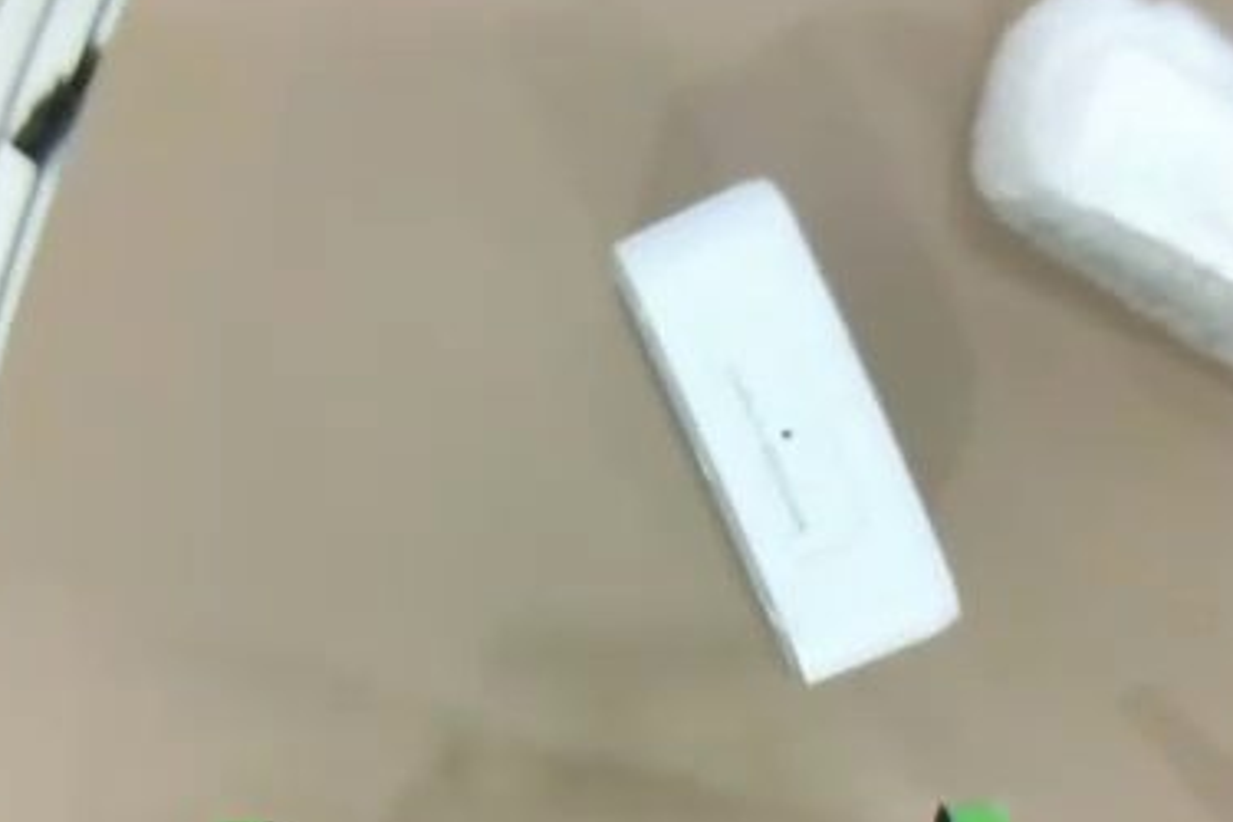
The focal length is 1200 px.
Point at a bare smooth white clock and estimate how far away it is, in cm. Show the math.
Pixel: (784, 422)
Edges: (688, 208), (889, 655)
Size in the image = √((889 - 688)² + (655 - 208)²) = 490 px
True size ≈ 13.3 cm
Distance from the camera = focal length · true size / size in the image = 1200 · 13.3 / 490 = 32.6 cm
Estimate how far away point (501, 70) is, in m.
0.382
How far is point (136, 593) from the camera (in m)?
0.385
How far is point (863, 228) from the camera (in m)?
0.384
